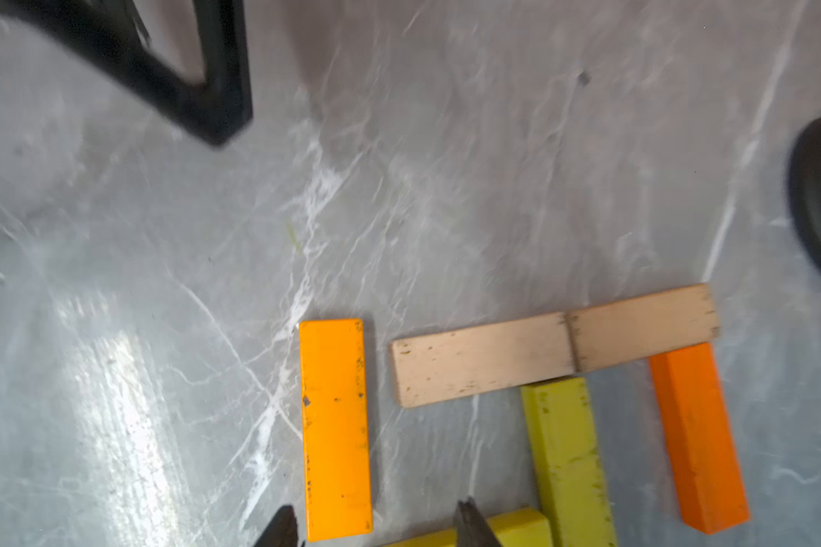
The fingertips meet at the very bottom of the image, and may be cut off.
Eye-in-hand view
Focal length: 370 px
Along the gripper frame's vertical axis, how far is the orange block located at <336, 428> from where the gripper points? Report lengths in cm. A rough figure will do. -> Down by 3 cm.
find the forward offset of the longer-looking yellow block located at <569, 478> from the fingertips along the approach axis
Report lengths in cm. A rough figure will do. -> 7 cm.
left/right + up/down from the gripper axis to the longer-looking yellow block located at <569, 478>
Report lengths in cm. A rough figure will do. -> Right by 9 cm, down by 6 cm.
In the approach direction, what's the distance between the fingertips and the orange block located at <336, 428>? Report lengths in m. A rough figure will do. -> 0.06 m.
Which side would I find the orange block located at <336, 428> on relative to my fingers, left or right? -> Left.
